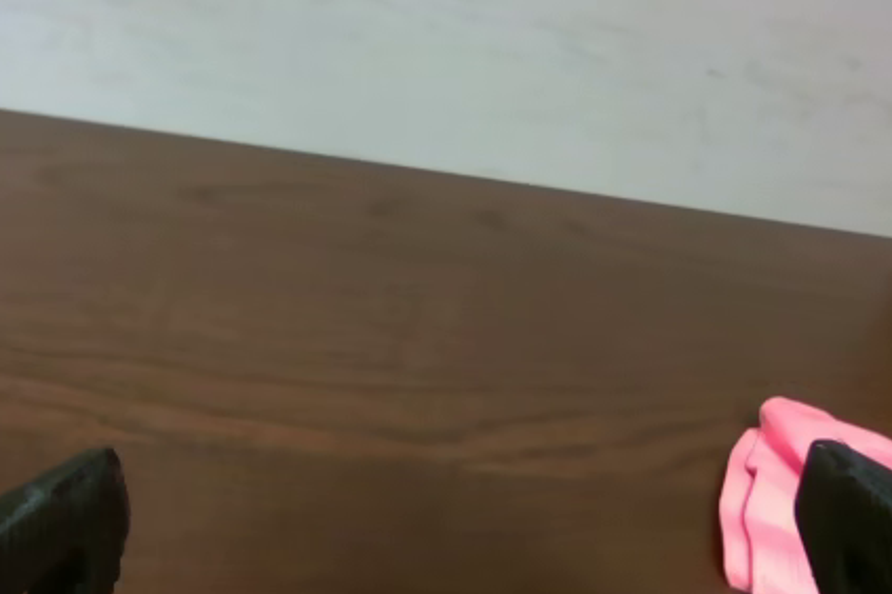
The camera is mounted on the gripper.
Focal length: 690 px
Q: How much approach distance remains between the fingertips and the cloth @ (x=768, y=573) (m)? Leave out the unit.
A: 0.13
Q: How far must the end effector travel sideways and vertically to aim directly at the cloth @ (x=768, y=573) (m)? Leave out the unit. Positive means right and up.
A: [+0.13, -0.17]
